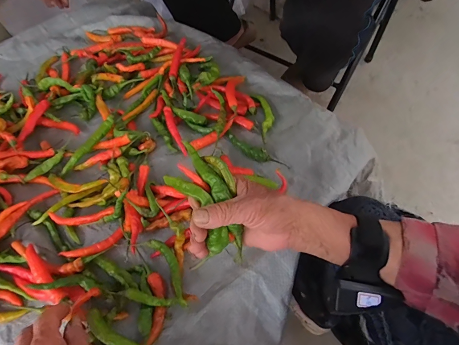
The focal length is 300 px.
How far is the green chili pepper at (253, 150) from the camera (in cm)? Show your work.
Edge pixels: (226, 136), (289, 167)
Physical span ≈ 11.2 cm
Span in pixels = √((289 − 226)² + (167 − 136)²) = 70 px
Distance from the camera = focal length × physical span / span in pixels = 300 × 11.2 / 70 = 48.0 cm
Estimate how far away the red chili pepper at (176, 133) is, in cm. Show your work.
Edge pixels: (167, 106), (183, 154)
Physical span ≈ 8.6 cm
Span in pixels = √((183 − 167)² + (154 − 106)²) = 51 px
Distance from the camera = focal length × physical span / span in pixels = 300 × 8.6 / 51 = 50.6 cm
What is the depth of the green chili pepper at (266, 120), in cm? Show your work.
Edge pixels: (252, 94), (264, 142)
Physical span ≈ 8.4 cm
Span in pixels = √((264 − 252)² + (142 − 94)²) = 49 px
Distance from the camera = focal length × physical span / span in pixels = 300 × 8.4 / 49 = 51.4 cm
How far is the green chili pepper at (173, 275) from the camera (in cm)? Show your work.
Edge pixels: (149, 240), (186, 304)
Physical span ≈ 9.3 cm
Span in pixels = √((186 − 149)² + (304 − 240)²) = 74 px
Distance from the camera = focal length × physical span / span in pixels = 300 × 9.3 / 74 = 37.7 cm
